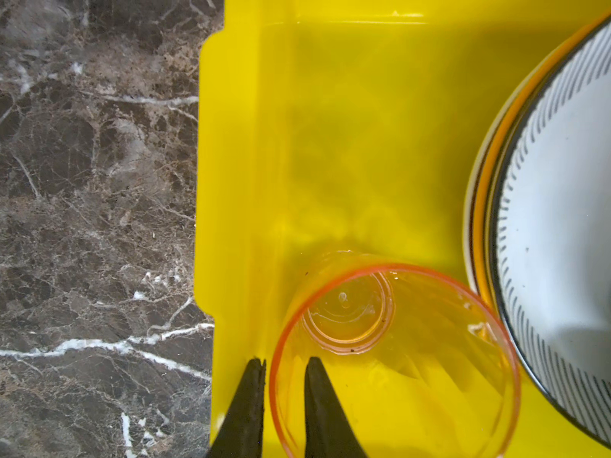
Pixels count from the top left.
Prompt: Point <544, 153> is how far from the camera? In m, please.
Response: Approx. 0.141 meters

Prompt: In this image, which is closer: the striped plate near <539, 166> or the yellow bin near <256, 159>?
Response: The yellow bin

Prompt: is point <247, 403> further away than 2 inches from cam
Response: Yes

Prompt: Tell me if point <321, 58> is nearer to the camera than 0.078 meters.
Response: No

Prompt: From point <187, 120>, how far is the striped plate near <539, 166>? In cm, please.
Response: Approx. 21.1 centimeters

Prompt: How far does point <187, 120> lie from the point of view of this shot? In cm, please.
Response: Approx. 17.8 centimeters

